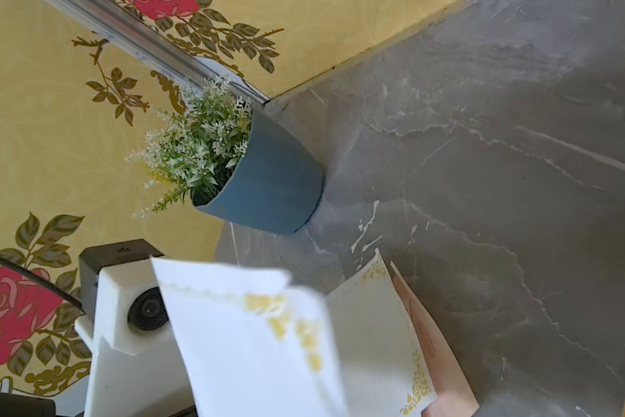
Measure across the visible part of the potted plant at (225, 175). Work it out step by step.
Actual size ≈ 18.3 cm
Edges: (164, 127), (294, 230)
Size in the image = √((294 - 164)² + (230 - 127)²) = 166 px
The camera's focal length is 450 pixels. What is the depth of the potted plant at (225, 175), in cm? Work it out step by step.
Distance from the camera = focal length · actual size / size in the image = 450 · 18.3 / 166 = 49.6 cm
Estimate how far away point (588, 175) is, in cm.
33.0
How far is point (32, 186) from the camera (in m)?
0.63
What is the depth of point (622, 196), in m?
0.31
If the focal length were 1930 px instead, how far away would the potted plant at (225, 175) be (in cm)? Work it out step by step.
Distance from the camera = focal length · actual size / size in the image = 1930 · 18.3 / 166 = 212.8 cm
